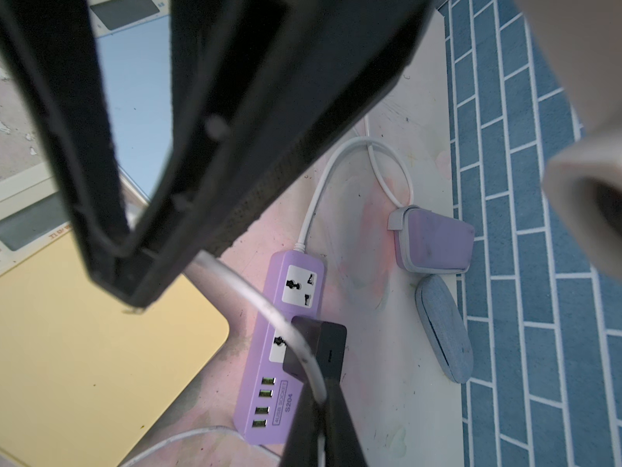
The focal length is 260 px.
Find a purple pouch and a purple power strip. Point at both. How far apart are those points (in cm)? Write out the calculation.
Purple pouch: pixel (433, 239), depth ≈ 37.6 cm
Purple power strip: pixel (293, 286), depth ≈ 26.2 cm
Gap across the image ≈ 19.7 cm
Depth gap = 37.6 - 26.2 = 11.4 cm
Straight-line distance = √(gap across the image² + depth gap²) = √(19.7² + 11.4²) = 22.8 cm
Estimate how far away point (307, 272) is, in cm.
27.1
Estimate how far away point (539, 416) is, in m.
0.356
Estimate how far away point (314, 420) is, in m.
0.075
